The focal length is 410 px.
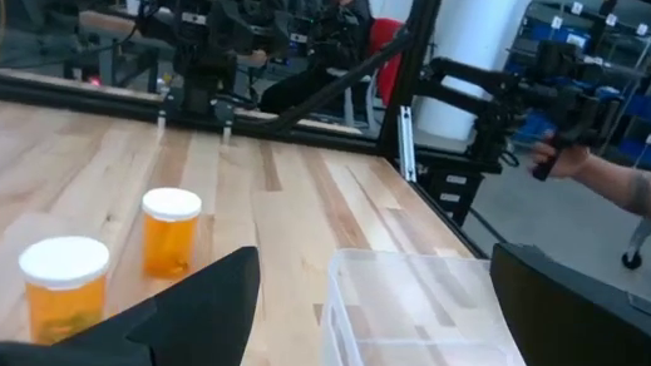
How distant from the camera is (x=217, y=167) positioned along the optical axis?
1.930ft

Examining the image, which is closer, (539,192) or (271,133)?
(271,133)

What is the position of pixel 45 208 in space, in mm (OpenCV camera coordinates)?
(-274, 25, 401)

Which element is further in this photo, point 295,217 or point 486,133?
point 486,133

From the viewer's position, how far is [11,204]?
0.396m

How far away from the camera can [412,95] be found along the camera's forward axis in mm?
803

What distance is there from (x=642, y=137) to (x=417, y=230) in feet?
19.329

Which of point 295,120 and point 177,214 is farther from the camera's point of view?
point 295,120

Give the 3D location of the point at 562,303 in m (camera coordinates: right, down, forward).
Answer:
(0.045, 0.023, 0.074)

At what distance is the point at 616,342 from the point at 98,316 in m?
0.287

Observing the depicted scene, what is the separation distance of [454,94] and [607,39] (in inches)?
222.39

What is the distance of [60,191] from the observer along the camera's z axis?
1.431ft

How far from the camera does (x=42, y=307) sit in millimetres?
240

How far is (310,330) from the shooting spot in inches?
12.68

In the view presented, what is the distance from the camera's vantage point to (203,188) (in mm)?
516

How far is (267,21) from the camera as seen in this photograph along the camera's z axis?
21.23 inches

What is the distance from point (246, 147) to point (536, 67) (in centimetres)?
54.5

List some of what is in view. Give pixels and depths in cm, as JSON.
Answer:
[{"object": "bin", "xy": [419, 331], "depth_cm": 35.1}]
